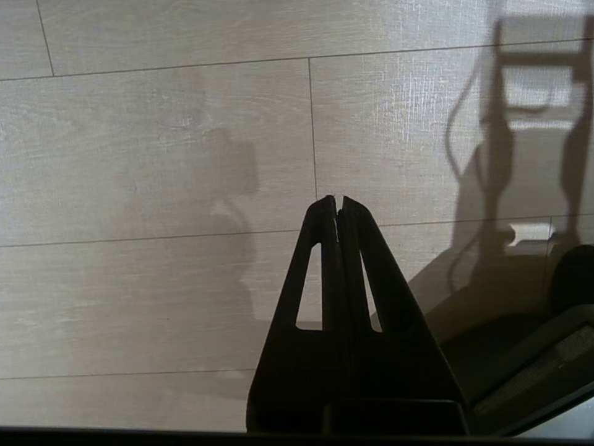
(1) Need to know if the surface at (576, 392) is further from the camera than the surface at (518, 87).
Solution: no
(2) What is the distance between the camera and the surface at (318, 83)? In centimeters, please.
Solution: approximately 44.7 cm
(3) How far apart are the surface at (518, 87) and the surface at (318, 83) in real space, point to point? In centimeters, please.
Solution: approximately 22.1 cm
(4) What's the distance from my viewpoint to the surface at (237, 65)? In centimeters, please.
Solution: approximately 44.4 cm
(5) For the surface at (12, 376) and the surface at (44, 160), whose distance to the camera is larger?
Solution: the surface at (12, 376)
